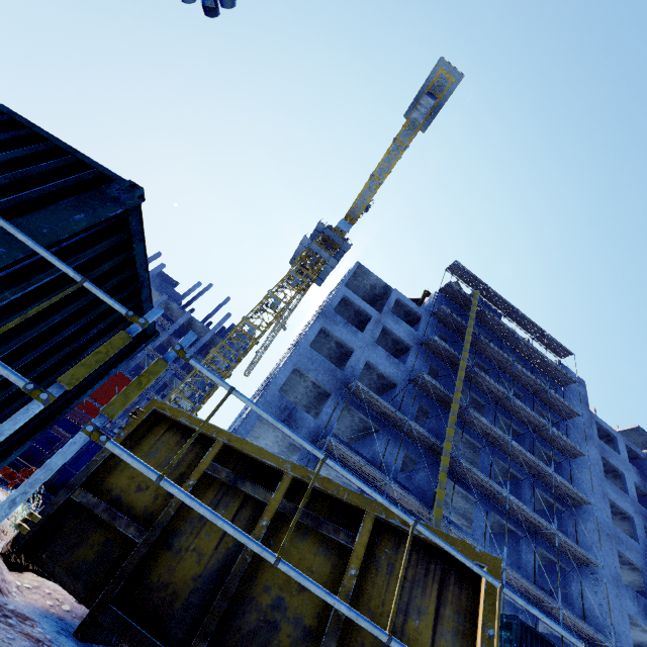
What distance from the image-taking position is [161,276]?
182ft

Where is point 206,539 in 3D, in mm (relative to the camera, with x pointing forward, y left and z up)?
(2689, 971, -1794)

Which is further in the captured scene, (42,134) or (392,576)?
(42,134)

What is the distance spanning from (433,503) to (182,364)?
33869 millimetres

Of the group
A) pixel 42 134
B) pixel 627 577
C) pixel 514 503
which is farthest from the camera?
pixel 627 577

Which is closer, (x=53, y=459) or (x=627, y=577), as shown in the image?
(x=53, y=459)

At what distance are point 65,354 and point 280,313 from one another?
3511cm

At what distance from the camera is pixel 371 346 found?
78.7 feet

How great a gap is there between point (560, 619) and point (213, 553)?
2459 cm

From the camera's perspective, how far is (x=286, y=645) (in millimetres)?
2215

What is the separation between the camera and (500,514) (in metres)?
21.4

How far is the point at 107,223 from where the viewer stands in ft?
9.69

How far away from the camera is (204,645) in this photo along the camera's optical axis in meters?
2.18

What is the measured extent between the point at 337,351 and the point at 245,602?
2248 cm

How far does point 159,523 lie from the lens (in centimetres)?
273

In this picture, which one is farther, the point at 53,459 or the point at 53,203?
the point at 53,203

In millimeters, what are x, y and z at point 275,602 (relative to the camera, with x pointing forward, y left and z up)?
(2385, 354, -2053)

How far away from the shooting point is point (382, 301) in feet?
99.0

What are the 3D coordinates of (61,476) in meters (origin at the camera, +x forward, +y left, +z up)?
(10.40, 8.43, -4.92)

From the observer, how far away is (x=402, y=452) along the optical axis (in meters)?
20.5

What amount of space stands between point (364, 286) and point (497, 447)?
16.7m

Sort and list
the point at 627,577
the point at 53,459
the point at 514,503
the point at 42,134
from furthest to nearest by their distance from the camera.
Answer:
the point at 627,577 → the point at 514,503 → the point at 42,134 → the point at 53,459

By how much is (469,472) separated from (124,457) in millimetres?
23508
